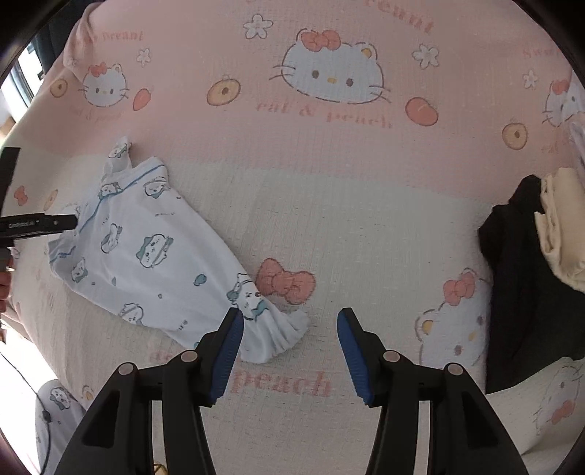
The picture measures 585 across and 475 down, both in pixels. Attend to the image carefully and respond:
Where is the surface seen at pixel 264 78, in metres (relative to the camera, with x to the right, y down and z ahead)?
(-0.052, -0.326, 0.342)

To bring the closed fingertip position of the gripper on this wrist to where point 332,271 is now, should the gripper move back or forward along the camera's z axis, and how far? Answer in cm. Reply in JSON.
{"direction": "forward", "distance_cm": 10.9}

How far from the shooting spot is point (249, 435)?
0.175 metres

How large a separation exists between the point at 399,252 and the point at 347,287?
7.7cm

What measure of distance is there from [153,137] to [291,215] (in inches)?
13.38

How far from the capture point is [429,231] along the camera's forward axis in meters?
0.251

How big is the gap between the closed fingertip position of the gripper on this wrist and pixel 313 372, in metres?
0.117

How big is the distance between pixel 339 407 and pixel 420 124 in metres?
0.445

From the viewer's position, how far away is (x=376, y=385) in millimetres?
65

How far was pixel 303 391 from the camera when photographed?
194 mm

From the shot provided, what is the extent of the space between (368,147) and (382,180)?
2.41 inches

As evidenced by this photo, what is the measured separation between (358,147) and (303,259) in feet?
0.615

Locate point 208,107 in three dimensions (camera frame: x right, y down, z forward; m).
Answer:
(-0.160, -0.267, 0.348)

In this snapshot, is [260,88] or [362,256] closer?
[362,256]

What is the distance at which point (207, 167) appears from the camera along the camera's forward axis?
302mm

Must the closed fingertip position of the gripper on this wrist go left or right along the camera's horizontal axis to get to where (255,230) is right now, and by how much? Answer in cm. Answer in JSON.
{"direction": "left", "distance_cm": 4.4}

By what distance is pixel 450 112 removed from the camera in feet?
1.030

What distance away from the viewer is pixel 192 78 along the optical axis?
14.07 inches

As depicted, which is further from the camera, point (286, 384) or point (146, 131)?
point (146, 131)

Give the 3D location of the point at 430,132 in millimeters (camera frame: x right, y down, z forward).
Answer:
(246, -203, 306)

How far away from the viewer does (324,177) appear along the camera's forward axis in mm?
283

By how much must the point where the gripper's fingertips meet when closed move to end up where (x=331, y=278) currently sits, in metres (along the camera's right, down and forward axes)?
(0.041, -0.003, 0.106)

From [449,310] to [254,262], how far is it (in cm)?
23.9

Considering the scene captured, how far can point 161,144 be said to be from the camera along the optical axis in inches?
13.22
